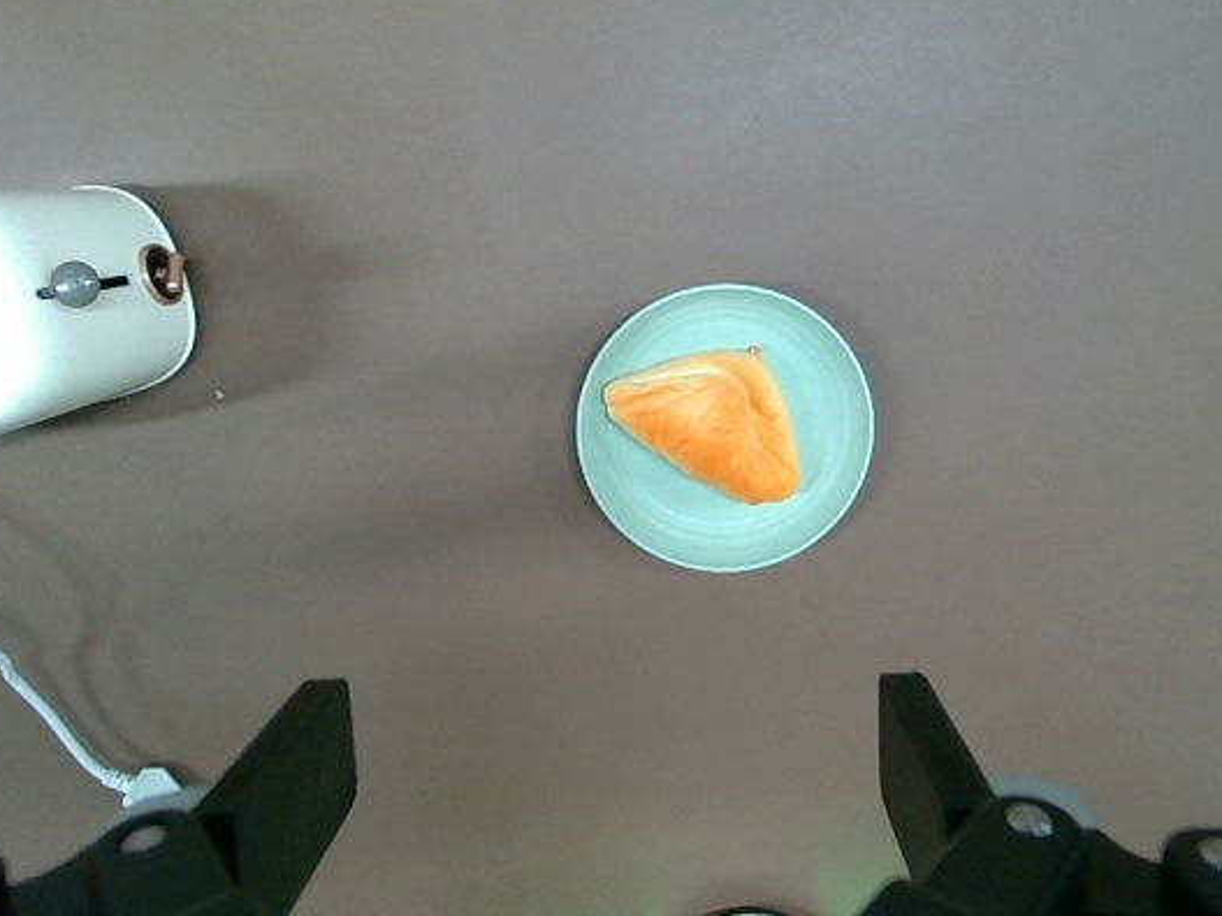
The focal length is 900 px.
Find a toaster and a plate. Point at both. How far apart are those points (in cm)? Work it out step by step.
Toaster: at (45, 325), depth ≈ 46.1 cm
Plate: at (835, 476), depth ≈ 61.7 cm
Difference across the image ≈ 44.9 cm
Depth difference = 61.7 − 46.1 = 15.6 cm
Straight-line distance = √(difference across the image² + depth difference²) = √(44.9² + 15.6²) = 47.5 cm
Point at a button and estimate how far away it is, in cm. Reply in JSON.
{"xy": [75, 286], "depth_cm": 46.3}
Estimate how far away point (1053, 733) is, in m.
0.663
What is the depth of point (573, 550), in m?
0.638
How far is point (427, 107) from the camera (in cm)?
58.5
